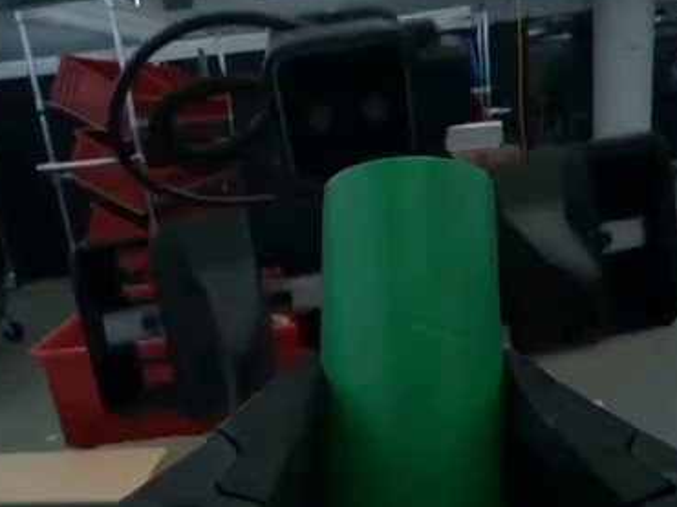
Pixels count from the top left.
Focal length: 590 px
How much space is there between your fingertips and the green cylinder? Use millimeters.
23 millimeters.
